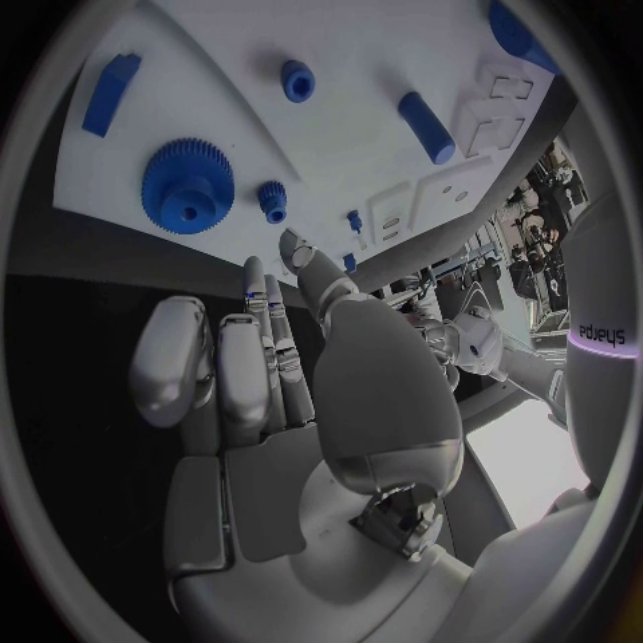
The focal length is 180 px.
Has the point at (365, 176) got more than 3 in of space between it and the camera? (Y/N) Y
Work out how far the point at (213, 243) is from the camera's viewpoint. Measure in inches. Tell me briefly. In this image, the depth of the point at (213, 243) is roughly 5.9 in.
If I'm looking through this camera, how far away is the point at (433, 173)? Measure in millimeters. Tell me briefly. From the viewpoint of this photo, the point at (433, 173) is 150 mm away.
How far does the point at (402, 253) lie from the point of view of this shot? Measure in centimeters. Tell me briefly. Looking through the camera, the point at (402, 253) is about 40.0 cm away.
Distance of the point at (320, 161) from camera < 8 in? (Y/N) Y
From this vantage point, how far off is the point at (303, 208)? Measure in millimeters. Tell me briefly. Seen from the camera, the point at (303, 208) lies at a depth of 158 mm.
